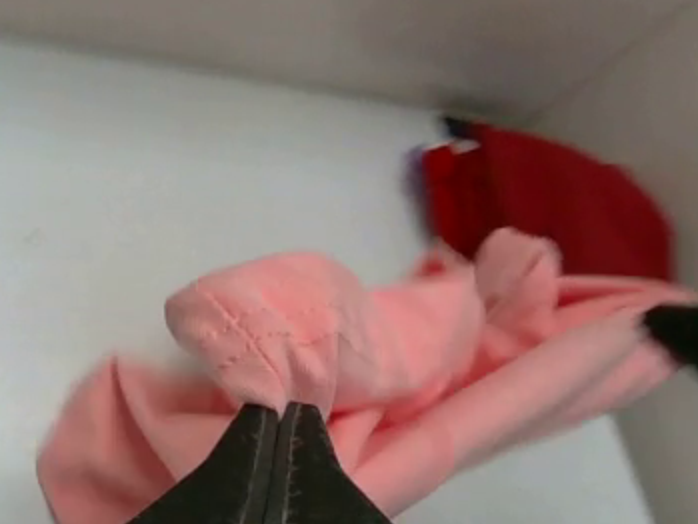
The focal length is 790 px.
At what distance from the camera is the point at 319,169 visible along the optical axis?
2.443 ft

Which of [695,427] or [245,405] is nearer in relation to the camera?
[245,405]

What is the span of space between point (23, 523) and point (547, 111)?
775 millimetres

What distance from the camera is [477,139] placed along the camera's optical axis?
31.07 inches

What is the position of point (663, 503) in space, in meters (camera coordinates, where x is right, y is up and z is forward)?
(0.337, -0.259, 0.836)

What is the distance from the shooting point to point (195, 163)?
2.147 ft

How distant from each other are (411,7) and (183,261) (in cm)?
31.2

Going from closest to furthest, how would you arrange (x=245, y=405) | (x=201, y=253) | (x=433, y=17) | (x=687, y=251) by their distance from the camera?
(x=245, y=405) → (x=201, y=253) → (x=433, y=17) → (x=687, y=251)

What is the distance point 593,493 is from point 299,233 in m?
0.398

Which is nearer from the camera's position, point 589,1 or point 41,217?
point 41,217

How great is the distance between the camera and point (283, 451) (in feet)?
0.369

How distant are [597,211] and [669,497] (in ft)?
1.048

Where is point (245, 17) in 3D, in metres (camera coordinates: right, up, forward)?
(-0.087, 0.202, 0.666)

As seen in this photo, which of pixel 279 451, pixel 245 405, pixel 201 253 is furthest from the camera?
pixel 201 253

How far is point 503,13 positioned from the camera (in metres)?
0.769

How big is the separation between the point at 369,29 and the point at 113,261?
0.326 metres

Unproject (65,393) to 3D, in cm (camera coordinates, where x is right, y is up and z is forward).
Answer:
(-18.5, -8.5, 49.8)

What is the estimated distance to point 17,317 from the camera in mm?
502

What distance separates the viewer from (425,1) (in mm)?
717

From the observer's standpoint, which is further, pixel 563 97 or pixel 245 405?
pixel 563 97

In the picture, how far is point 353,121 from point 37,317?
0.405 metres

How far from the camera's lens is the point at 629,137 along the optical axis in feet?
3.007

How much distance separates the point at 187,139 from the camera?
2.170 ft
